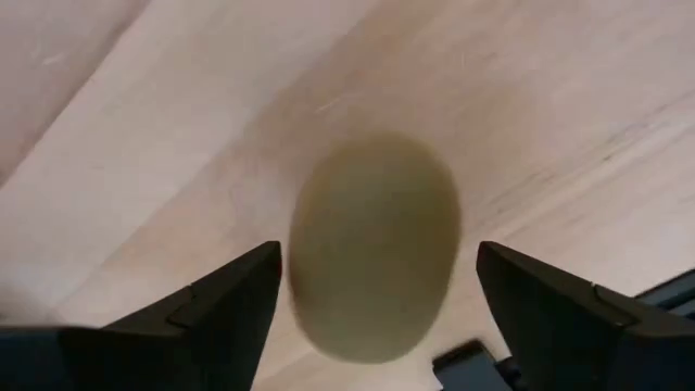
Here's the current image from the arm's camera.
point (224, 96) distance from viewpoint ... 12 cm
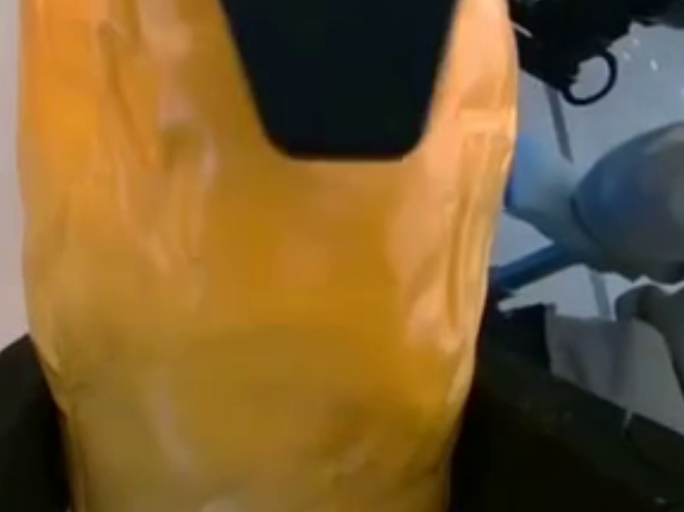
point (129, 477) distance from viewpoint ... 8 cm
